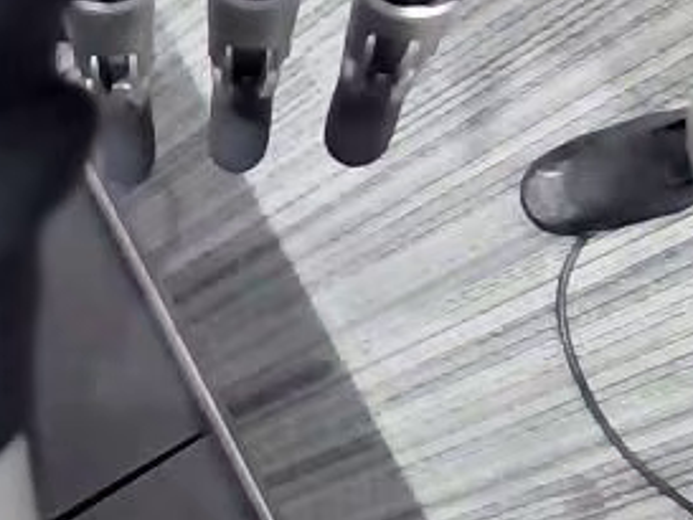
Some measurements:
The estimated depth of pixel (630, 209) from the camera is 57.9 cm.
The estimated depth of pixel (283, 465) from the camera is 69.7 cm.
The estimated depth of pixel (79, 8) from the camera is 11.4 cm.
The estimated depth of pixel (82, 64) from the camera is 12.8 cm.
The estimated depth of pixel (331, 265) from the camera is 65.7 cm.
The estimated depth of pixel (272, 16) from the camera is 13.3 cm.
